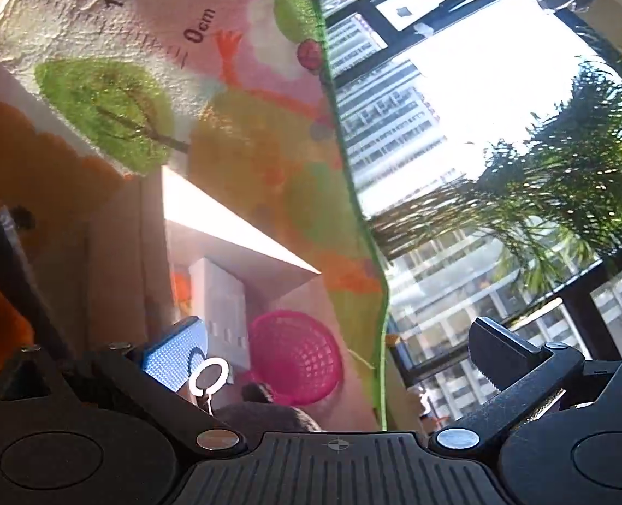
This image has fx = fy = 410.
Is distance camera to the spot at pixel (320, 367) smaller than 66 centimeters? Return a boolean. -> True
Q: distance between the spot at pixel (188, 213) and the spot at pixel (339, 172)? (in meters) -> Approximately 0.323 meters.
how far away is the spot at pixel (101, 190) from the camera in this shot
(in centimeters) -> Approximately 25.8 centimeters.
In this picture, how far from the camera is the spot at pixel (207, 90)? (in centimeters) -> Approximately 41.7 centimeters.
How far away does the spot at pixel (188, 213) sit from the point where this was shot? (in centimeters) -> Approximately 25.1 centimeters.
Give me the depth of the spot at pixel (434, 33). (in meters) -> Approximately 2.487 meters.
